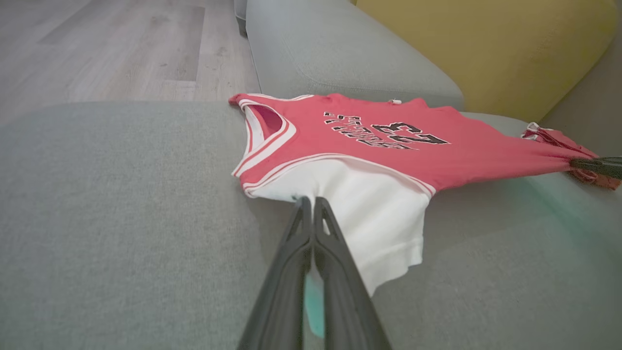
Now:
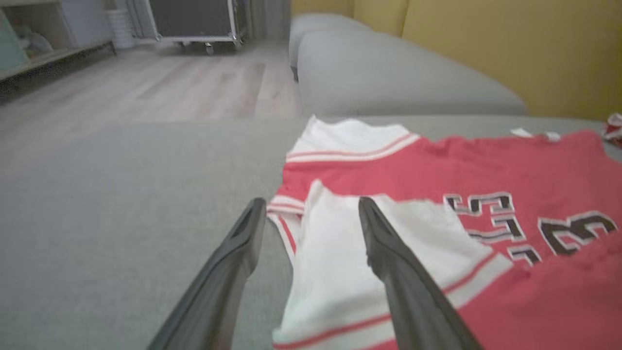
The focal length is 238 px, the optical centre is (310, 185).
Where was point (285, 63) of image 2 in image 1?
[228, 11]
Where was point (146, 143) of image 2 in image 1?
[109, 135]
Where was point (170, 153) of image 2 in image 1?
[146, 152]
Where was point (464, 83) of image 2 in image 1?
[417, 71]
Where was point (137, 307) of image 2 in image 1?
[177, 337]
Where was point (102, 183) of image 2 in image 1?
[73, 193]
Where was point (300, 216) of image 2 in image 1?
moved
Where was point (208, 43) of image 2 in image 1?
out of view
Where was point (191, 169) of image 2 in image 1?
[180, 175]
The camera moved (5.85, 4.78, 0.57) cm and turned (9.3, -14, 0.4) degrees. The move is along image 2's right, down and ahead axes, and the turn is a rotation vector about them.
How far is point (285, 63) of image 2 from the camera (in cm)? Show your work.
In image 1: (228, 11)
Lens distortion: small
With the camera's turn undone = (228, 11) rotated by (-9.3, 14, -0.4) degrees = (293, 71)
Parallax in x = 293 - 285 = 8 px, too small to triangulate
Depth by eye ≈ 209.6 cm
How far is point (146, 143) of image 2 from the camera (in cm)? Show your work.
In image 1: (109, 135)
Lens distortion: small
With the camera's turn undone = (109, 135) rotated by (-9.3, 14, -0.4) degrees = (195, 180)
Parallax in x = 195 - 146 = 49 px
Pixels from centre = 195 - 310 = -115 px
Depth = (focal length * move right - pixels from centre * move ahead) / parallax = (238 * 5.85 - (-115) * 0.57) / 49 = (1392.3 - (-65.55)) / 49 = 1457.85 / 49 = 29.8 cm
